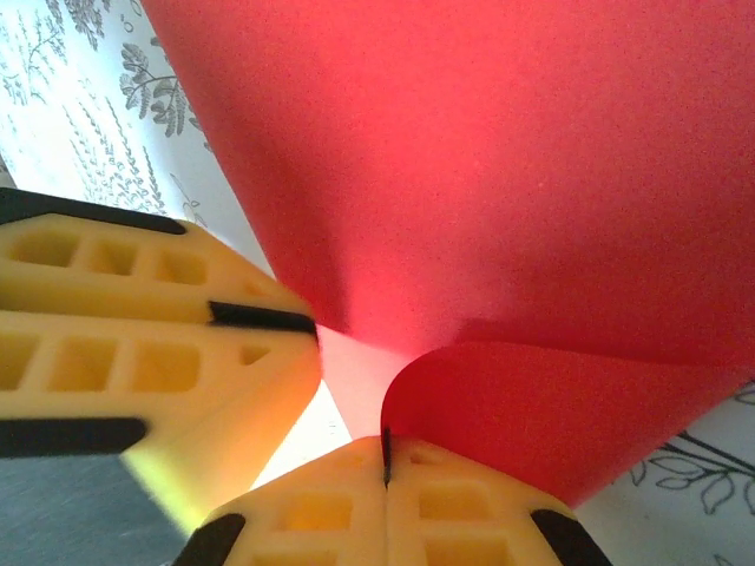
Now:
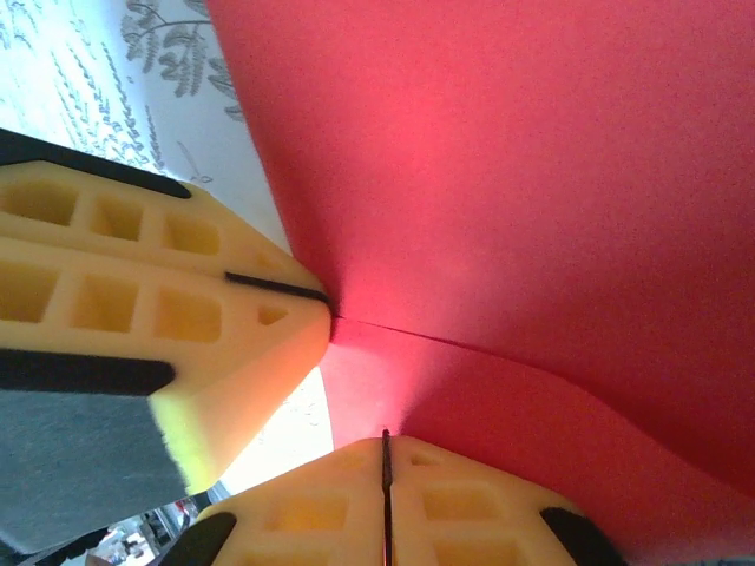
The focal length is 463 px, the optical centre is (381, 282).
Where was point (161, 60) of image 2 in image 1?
[152, 108]
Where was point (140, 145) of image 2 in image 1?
[141, 180]
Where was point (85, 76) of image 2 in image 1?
[92, 124]
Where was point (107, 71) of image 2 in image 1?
[111, 119]
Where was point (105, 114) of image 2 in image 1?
[110, 156]
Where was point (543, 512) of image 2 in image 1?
on the gripper
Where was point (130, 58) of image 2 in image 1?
[128, 107]
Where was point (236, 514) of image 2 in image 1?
on the gripper
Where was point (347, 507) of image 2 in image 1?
on the gripper
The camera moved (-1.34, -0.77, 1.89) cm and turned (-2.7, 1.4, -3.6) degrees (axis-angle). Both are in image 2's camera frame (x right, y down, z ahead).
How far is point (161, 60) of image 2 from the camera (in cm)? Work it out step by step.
In image 1: (152, 108)
Lens distortion: small
Without the rotation = (152, 108) rotated by (2.7, -1.4, 3.6) degrees = (145, 65)
Parallax in x = 145 - 161 = -16 px
Pixels from centre = 145 - 381 = -236 px
Depth = (focal length * move right - pixels from centre * move ahead) / parallax = (463 * (-1.34) - (-236) * 1.89) / (-16) = (-620.42 - (-446.04)) / (-16) = -174.38 / (-16) = 10.9 cm
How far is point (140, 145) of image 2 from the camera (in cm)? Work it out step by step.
In image 1: (141, 180)
Lens distortion: small
Without the rotation = (141, 180) rotated by (2.7, -1.4, 3.6) degrees = (131, 140)
Parallax in x = 131 - 140 = -9 px, too small to triangulate
Estimated depth: about 15.0 cm
